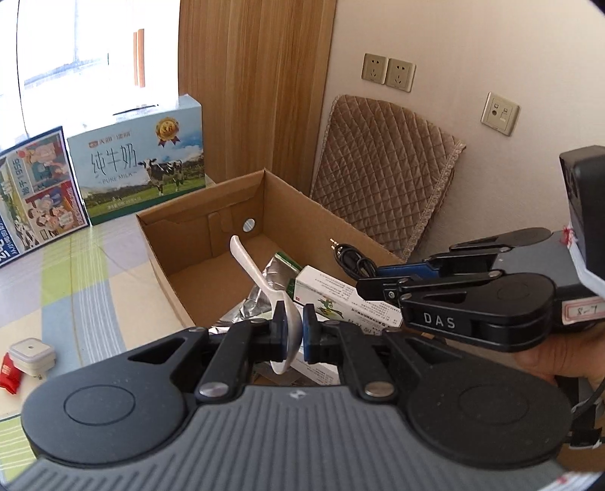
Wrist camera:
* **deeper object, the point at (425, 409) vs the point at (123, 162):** the point at (123, 162)
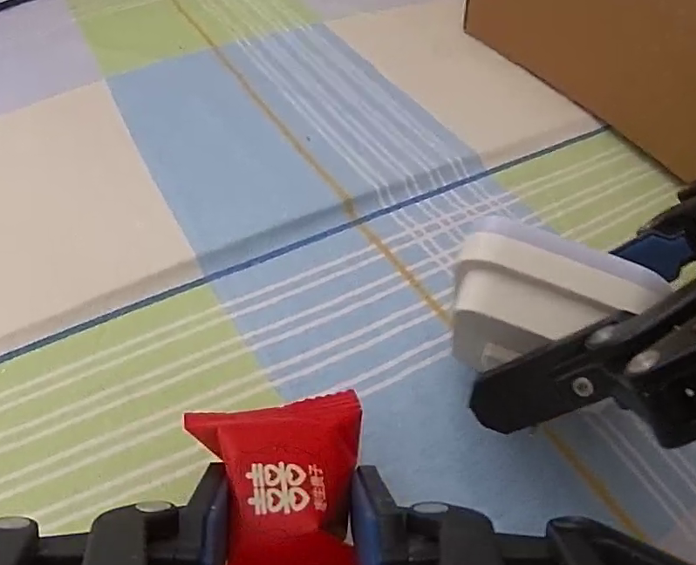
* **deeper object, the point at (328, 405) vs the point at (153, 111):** the point at (153, 111)
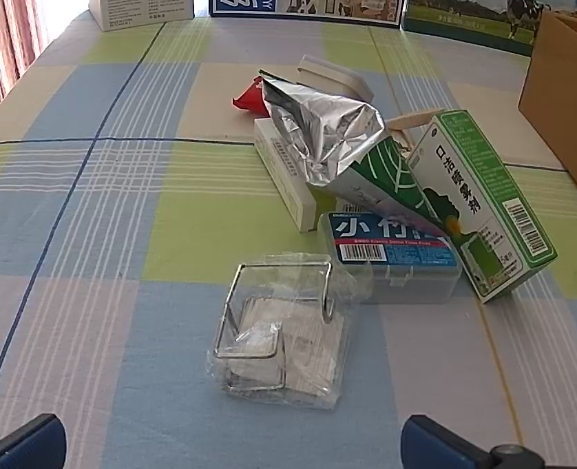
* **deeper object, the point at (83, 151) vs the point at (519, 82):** the point at (519, 82)
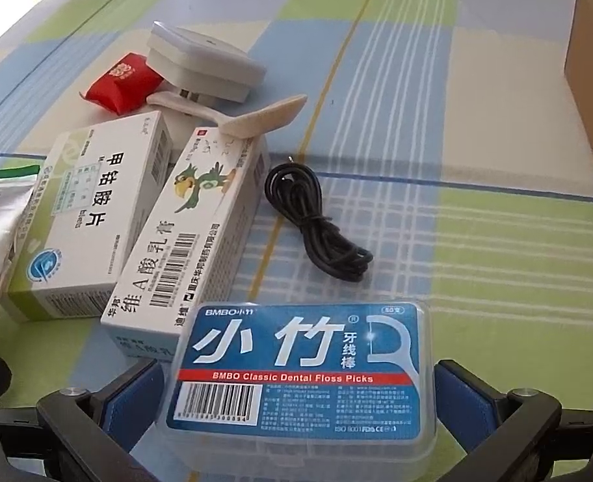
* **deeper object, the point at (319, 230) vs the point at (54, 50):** the point at (54, 50)
